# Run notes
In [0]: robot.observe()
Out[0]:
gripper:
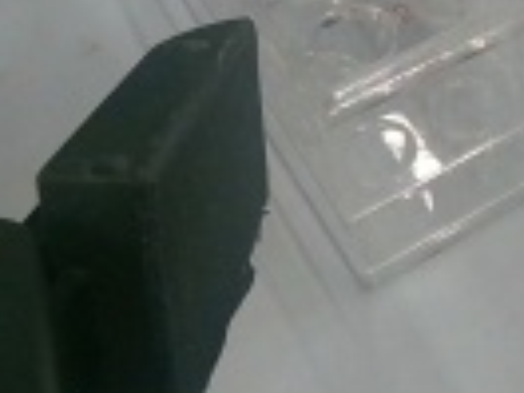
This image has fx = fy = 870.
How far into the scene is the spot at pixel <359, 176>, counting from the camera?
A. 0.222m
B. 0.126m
A
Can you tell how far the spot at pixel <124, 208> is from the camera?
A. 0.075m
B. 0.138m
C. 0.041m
A
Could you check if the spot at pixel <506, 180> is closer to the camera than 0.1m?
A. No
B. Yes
A
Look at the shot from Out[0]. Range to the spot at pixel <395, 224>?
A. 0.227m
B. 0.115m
A
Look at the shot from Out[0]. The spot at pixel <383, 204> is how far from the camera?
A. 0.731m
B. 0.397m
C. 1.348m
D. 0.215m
D
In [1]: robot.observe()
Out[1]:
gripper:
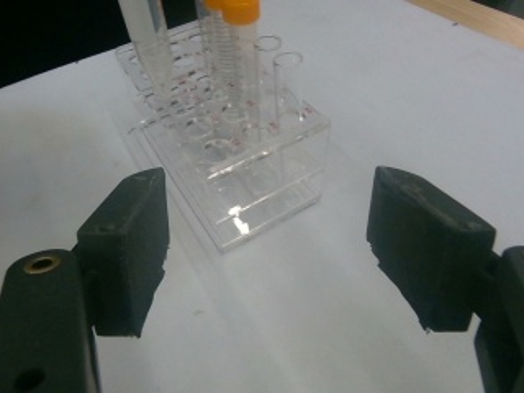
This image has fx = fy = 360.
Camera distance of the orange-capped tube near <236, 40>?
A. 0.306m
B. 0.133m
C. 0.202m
C
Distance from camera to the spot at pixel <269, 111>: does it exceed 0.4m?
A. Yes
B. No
B
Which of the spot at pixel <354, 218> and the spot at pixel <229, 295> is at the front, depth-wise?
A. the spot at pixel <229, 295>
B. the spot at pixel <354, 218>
A
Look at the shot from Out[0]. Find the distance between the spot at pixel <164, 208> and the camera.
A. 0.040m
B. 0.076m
B
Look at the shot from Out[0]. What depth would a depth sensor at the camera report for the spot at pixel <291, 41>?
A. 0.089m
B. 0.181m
B
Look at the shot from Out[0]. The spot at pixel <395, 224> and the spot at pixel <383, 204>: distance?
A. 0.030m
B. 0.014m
B
